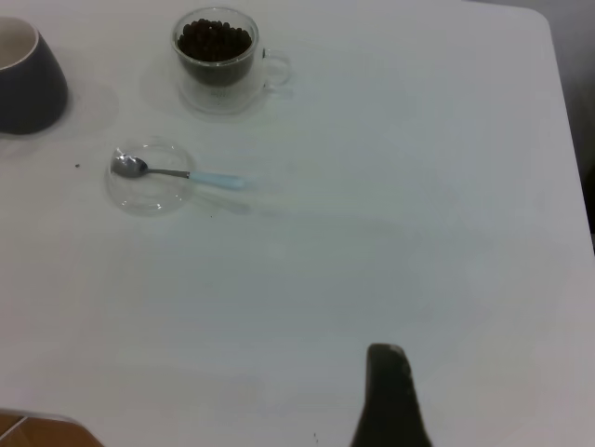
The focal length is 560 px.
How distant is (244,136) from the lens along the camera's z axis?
60.0 cm

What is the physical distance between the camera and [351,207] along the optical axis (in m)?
0.559

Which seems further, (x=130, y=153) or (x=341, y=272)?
(x=130, y=153)

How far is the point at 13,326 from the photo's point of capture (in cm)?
48.2

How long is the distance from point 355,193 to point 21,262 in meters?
0.318

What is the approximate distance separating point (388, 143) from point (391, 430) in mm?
534

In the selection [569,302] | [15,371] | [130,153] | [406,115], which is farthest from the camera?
[406,115]

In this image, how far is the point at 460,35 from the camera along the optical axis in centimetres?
69.3

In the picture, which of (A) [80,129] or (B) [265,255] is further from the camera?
(A) [80,129]

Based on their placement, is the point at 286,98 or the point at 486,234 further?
the point at 286,98

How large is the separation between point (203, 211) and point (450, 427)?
11.44 inches

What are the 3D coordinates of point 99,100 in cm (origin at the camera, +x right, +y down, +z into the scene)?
(-21.0, -13.9, 61.7)

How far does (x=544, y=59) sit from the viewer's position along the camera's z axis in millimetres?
678

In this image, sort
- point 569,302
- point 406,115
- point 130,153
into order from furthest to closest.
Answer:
point 406,115 → point 130,153 → point 569,302

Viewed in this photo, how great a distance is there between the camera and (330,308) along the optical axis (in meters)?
0.501

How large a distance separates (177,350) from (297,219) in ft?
0.549

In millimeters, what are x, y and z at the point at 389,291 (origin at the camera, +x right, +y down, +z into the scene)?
(87, 57, 512)

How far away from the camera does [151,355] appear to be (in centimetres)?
47.4

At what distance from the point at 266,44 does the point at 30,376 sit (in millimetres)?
438

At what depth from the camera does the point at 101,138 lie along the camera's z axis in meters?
0.590

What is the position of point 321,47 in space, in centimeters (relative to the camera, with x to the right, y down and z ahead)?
(3.4, -21.4, 67.4)

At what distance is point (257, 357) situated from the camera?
1.561ft

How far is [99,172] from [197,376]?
0.769 ft
